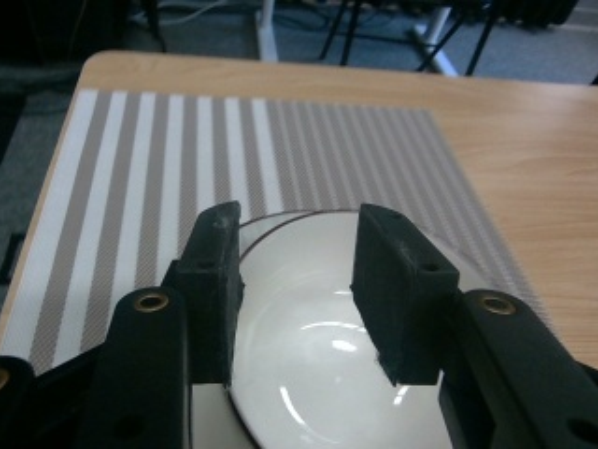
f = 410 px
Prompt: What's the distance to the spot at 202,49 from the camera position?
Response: 156.2 centimeters

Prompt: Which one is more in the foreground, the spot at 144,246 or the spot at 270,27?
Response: The spot at 144,246

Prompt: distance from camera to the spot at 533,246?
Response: 29.6 centimeters

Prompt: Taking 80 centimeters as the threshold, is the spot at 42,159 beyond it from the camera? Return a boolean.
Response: True

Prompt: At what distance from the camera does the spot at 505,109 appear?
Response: 41.0 centimeters

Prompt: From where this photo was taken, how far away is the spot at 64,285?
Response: 20.7 centimeters

